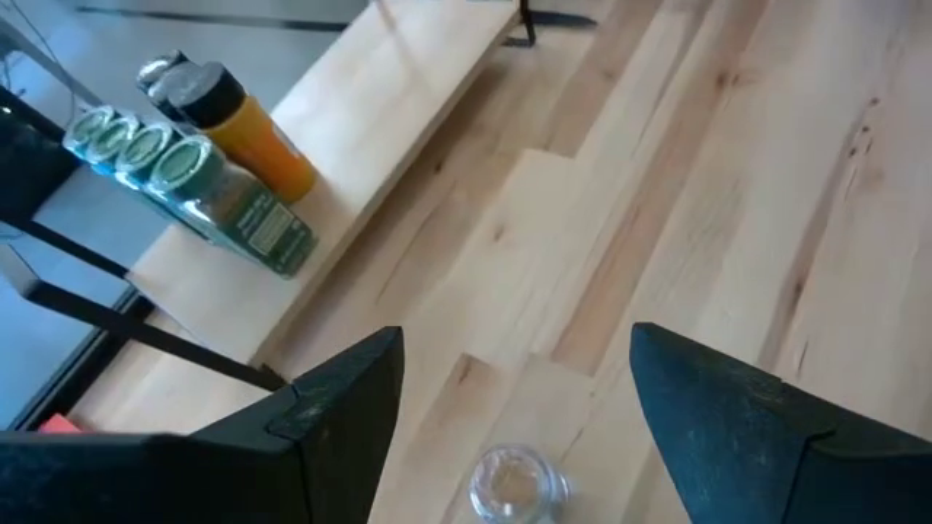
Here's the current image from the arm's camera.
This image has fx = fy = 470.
Which side of the frame should the arm head for if it wants to touch the black lid @ (x=208, y=96): right or left?

Left

Cropping away the upper part of the picture bit by bit, which of the green-lidded spice jar @ (x=206, y=184) or the black lid @ (x=208, y=96) is the last to remain?

The green-lidded spice jar

